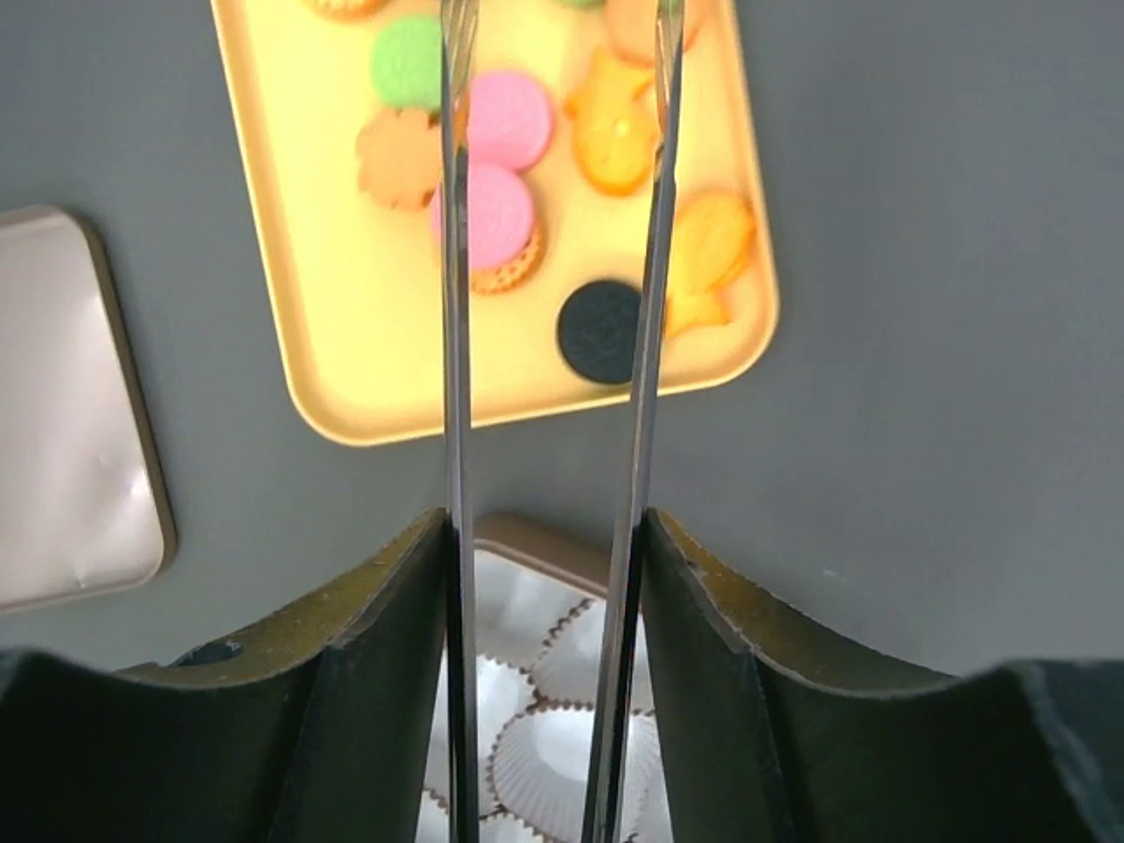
Q: Now find how far the pink cookie @ 510,118 is from the black cookie @ 603,332.
[A] 0.17 m [B] 0.10 m
A: [B] 0.10 m
Q: What's the grasp width for the pink cookie @ 510,118?
[A] 0.08 m [B] 0.04 m
A: [B] 0.04 m
Q: In the real world, how wide is the black cookie @ 603,332?
[A] 0.02 m [B] 0.04 m [C] 0.06 m [D] 0.01 m
A: [B] 0.04 m
